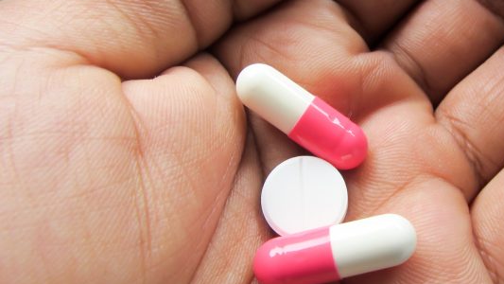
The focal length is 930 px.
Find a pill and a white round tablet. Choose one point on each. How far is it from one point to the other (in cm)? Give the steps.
Pill: at (333, 252), depth ≈ 11.3 cm
White round tablet: at (304, 196), depth ≈ 12.2 cm
Offset across the image ≈ 0.7 cm
Depth offset = 12.2 - 11.3 = 0.9 cm
Total distance = √(offset across the image² + depth offset²) = √(0.7² + 0.9²) = 1.1 cm
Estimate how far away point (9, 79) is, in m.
0.109
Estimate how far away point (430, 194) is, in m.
0.123
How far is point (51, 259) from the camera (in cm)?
10.4
